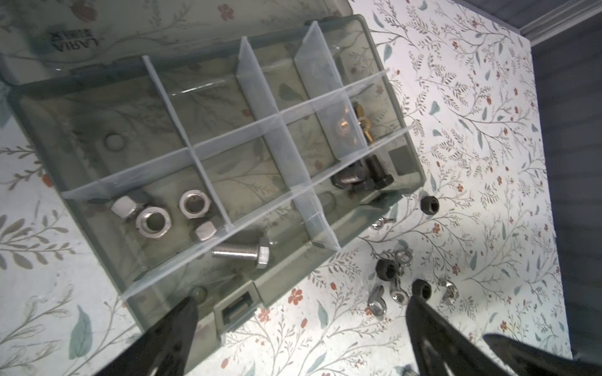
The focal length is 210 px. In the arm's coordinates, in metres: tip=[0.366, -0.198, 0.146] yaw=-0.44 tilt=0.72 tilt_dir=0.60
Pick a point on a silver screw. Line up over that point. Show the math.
Silver screw: at (242, 252)
Spot straight below the gripper: (253, 262)
Gap right in the picture: about -0.010 m
Gap up in the picture: about 0.009 m
Picture right, in the arm's axes = (cos(yaw), sin(yaw)) = (cos(-0.44), sin(-0.44)) = (0.905, -0.426)
Picture up, in the arm's axes = (-sin(yaw), cos(yaw)) = (0.426, 0.905)
Move = gap right * picture right + gap up * picture up = -0.010 * (0.905, -0.426) + 0.009 * (0.426, 0.905) = (-0.005, 0.012) m
Goal = tip + move = (0.366, -0.198) + (-0.005, 0.012) = (0.361, -0.186) m
Distance to move = sqrt((-0.005)^2 + 0.012^2) = 0.013 m
Already lined up (within 0.02 m)? 0.013 < 0.02, so yes
